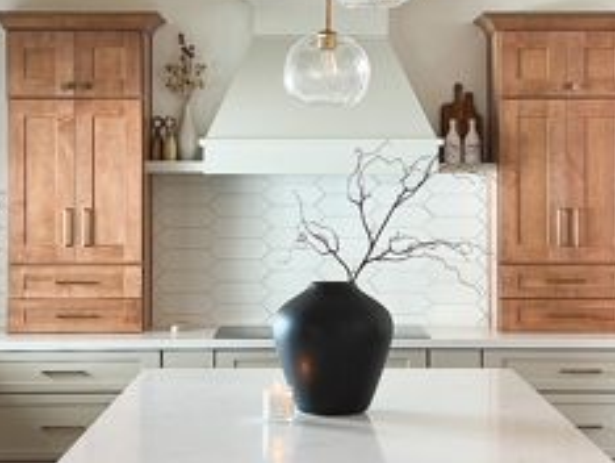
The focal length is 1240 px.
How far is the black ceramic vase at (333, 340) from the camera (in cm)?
298.6
